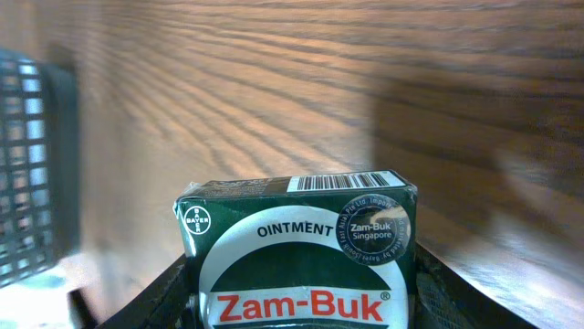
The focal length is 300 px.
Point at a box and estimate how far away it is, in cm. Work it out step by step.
Location: (298, 241)
Edges: (185, 249), (413, 249)
Span in the image = 413 − 185 = 228 px
Actual span ≈ 5.7 cm
Distance from the camera = focal length × actual span ÷ span in the image = 300 × 5.7 ÷ 228 = 7.5 cm
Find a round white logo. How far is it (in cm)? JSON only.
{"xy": [197, 217], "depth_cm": 7.5}
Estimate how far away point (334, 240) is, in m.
0.07
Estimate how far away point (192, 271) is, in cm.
7.7
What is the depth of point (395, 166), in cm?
12.4
